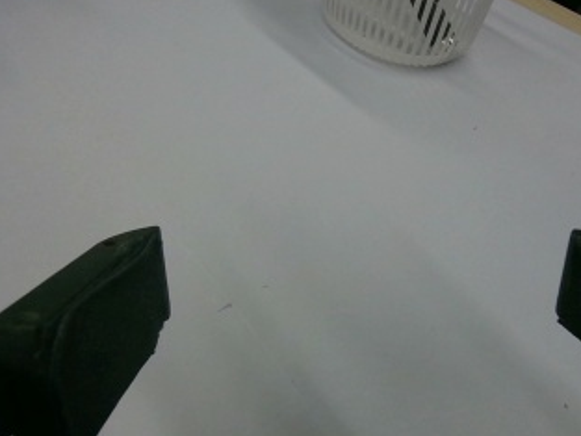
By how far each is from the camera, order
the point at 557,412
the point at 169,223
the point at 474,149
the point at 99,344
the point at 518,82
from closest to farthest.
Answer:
the point at 99,344 < the point at 557,412 < the point at 169,223 < the point at 474,149 < the point at 518,82

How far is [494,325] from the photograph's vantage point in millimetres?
172

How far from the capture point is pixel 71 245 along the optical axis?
0.191 meters

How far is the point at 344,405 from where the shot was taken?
0.499 feet

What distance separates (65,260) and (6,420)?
141mm

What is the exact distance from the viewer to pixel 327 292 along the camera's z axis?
0.180 m

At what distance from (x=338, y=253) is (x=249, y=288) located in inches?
1.77

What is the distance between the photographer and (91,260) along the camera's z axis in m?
0.075

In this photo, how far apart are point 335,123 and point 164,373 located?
16.6 cm

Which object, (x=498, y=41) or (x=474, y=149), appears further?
(x=498, y=41)

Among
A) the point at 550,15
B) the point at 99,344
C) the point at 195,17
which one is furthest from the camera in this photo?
the point at 550,15

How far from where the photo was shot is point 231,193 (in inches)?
8.33

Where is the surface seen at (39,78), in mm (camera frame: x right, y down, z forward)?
(-153, -86, 261)

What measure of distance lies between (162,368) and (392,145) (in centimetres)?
16.9

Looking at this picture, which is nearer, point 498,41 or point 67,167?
point 67,167

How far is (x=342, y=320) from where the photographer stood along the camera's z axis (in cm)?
17.2

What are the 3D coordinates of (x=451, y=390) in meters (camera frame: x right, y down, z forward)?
(0.065, 0.069, 0.156)

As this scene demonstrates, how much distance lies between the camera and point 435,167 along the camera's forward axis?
9.00 inches

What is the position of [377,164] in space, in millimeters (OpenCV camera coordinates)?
(50, -31, 228)

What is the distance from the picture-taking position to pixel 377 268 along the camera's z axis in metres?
0.188

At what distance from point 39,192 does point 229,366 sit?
13.0 centimetres

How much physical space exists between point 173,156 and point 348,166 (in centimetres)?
9.6
